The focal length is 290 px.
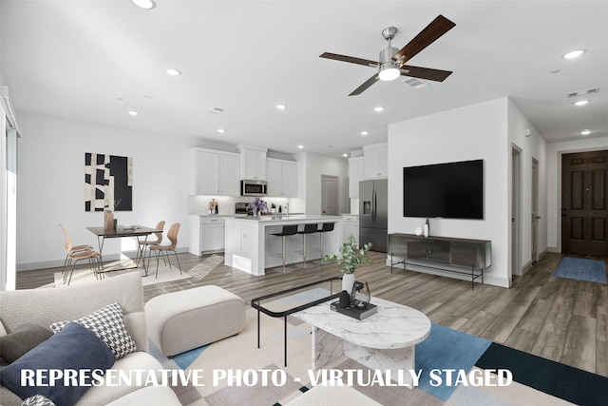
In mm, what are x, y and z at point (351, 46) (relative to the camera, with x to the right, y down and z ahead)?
(484, -1580, 2891)

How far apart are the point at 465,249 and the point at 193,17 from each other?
444 centimetres

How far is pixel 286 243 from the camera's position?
18.9 feet

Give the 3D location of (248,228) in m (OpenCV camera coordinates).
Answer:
(-1.01, 0.47, 5.21)

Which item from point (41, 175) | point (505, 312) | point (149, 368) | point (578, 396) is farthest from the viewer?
point (41, 175)

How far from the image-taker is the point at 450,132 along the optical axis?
480 cm

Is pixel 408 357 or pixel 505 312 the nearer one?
pixel 408 357

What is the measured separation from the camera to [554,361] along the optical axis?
2.30 meters

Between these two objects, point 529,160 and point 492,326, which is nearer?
point 492,326

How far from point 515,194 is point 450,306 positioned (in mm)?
2840

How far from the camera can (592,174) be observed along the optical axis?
6852mm

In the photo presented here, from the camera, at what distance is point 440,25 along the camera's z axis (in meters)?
2.01

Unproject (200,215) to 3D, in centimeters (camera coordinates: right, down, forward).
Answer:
(-249, 30, 693)

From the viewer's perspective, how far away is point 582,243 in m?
6.97

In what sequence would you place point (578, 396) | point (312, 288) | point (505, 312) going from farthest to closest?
point (312, 288) → point (505, 312) → point (578, 396)

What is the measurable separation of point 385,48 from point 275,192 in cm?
604

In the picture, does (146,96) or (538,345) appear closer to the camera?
(538,345)

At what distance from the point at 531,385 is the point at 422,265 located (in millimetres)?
3217

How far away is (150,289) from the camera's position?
4051mm

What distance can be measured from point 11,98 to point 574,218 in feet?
38.3

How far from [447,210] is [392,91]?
7.19 feet

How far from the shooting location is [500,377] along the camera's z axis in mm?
2100

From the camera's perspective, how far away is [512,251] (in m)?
4.91
